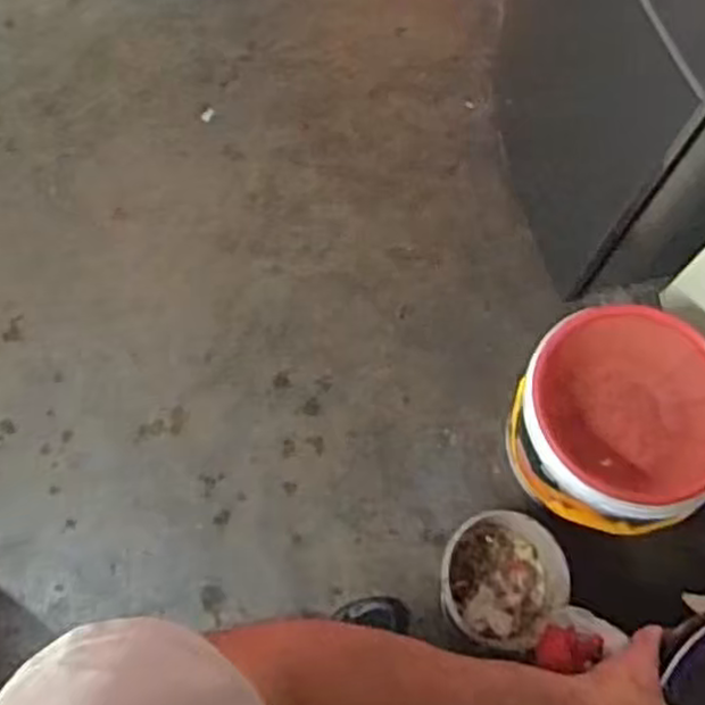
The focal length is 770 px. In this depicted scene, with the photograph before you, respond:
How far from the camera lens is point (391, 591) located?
1.555m

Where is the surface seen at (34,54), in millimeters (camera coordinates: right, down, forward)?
(-848, -798, 1948)

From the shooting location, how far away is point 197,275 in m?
1.732

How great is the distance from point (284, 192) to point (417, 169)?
325mm

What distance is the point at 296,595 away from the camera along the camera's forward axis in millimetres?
1555

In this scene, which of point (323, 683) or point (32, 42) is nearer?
point (323, 683)

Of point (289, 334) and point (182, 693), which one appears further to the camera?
point (289, 334)

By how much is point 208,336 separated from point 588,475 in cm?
81.8

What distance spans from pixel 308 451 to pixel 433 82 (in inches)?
37.65

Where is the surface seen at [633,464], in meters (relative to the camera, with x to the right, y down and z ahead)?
(0.476, 0.176, 1.357)

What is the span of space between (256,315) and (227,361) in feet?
0.386

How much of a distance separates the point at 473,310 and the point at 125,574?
869mm

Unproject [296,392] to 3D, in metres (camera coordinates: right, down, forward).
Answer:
(-0.117, 0.070, 1.653)

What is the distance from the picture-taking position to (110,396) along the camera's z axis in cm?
166.8

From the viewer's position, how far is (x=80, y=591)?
5.108ft

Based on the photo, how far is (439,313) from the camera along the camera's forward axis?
1.706 meters

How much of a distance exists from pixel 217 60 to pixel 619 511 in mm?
1461

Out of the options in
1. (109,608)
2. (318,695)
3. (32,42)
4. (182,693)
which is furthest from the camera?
(32,42)

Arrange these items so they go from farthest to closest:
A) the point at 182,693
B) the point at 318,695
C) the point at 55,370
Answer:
the point at 55,370, the point at 318,695, the point at 182,693

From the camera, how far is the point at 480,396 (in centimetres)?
167.0

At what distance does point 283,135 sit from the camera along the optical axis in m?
1.839

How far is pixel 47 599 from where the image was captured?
1.556 m
